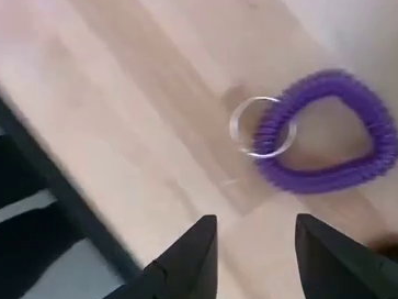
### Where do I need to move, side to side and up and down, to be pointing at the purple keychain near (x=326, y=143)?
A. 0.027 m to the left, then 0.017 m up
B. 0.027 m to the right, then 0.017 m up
B

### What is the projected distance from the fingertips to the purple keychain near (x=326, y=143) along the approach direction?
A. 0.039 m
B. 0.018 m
A

